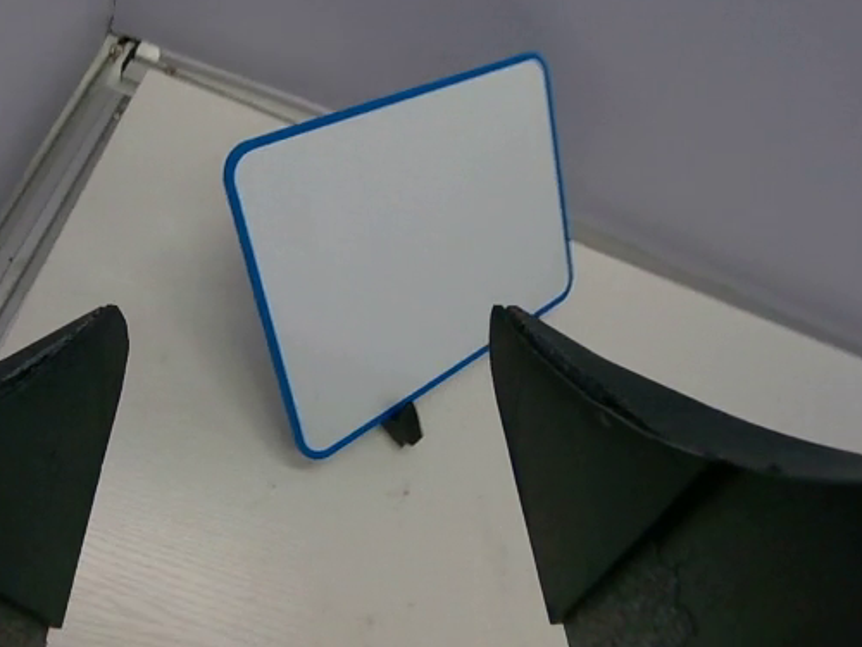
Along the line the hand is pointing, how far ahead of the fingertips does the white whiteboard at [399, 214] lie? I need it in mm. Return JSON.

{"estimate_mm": 228}

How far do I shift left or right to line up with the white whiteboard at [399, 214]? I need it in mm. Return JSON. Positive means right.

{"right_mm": 47}

